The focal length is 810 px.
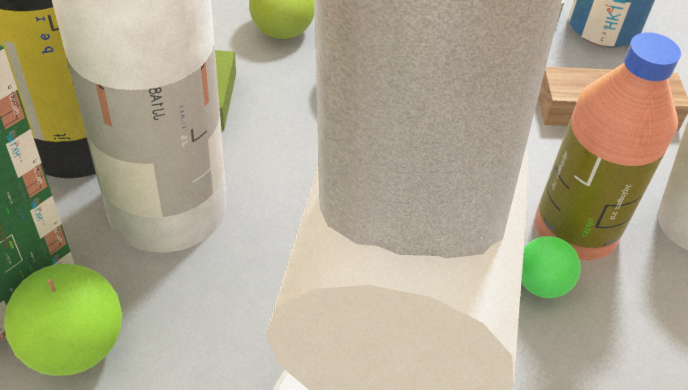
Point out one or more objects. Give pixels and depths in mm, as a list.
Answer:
- bottle (612,149): 515 mm
- ball (549,267): 545 mm

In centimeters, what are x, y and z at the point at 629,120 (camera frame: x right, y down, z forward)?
(17.7, -4.6, 50.4)

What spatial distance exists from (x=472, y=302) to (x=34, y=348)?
29.9cm

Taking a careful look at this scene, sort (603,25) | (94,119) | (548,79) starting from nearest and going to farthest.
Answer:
(94,119) < (548,79) < (603,25)

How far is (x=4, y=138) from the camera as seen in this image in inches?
17.25

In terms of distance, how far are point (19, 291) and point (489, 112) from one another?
1.156 feet

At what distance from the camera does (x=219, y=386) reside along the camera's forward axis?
0.516 m

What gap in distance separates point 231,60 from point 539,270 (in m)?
0.309

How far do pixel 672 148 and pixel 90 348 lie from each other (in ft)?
1.599

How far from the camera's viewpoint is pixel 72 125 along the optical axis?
1.907ft

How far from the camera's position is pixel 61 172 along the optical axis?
24.24 inches

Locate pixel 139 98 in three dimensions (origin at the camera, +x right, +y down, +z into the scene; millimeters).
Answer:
(-118, -55, 469)

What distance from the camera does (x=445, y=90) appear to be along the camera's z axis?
0.750 feet

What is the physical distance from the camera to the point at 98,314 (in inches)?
19.08

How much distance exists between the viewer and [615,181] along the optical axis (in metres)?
0.533

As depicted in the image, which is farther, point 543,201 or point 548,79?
point 548,79

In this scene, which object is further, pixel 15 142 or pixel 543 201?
pixel 543 201

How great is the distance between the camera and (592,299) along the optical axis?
0.576 meters
